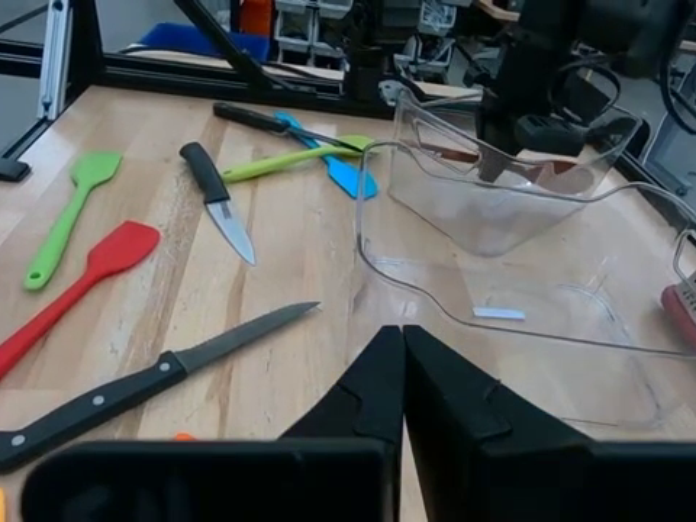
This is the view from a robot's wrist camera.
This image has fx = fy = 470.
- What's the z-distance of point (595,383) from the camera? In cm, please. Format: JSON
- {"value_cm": 34.7}
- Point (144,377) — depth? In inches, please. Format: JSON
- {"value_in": 11.1}
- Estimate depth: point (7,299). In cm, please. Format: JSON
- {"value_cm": 32.3}
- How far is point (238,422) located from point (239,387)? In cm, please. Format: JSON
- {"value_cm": 2.5}
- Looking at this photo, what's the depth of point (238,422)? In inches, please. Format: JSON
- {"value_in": 11.1}
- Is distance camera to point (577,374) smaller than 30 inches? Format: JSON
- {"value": true}
